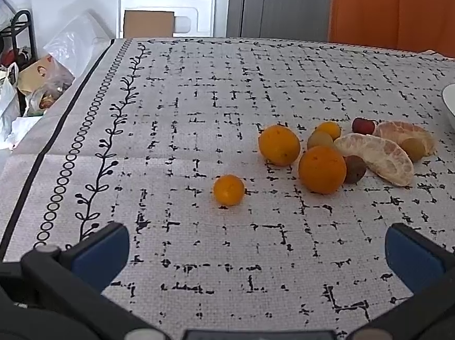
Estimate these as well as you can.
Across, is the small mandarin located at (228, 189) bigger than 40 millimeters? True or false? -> false
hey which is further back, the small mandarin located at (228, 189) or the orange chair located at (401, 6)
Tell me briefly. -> The farther one is the orange chair.
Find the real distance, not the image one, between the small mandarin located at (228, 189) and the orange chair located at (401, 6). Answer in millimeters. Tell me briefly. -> Roughly 880 millimeters in a straight line.
